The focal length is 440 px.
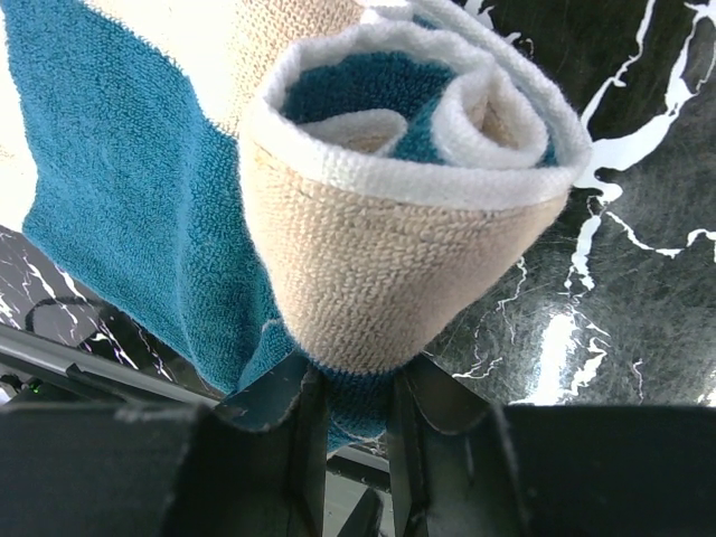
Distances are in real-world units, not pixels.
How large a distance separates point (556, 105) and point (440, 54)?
0.024m

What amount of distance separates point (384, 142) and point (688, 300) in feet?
0.335

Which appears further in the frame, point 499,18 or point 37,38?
point 37,38

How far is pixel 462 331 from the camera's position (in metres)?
0.168

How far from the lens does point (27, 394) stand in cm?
38.7

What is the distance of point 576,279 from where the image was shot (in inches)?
5.36

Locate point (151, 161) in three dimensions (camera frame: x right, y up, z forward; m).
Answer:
(-0.075, 0.040, 0.154)

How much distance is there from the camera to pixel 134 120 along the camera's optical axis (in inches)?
5.72

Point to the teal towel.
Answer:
(369, 258)

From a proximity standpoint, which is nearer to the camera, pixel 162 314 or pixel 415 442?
pixel 415 442

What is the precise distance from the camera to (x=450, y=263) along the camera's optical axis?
3.00 inches

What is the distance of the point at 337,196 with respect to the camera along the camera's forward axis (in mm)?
70

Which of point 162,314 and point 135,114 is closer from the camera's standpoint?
point 135,114

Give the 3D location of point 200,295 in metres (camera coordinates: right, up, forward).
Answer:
(-0.062, -0.009, 0.168)

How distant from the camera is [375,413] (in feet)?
0.390

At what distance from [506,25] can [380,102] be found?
0.040 m

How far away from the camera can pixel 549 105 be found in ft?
0.270

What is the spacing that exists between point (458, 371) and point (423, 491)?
4.67 inches
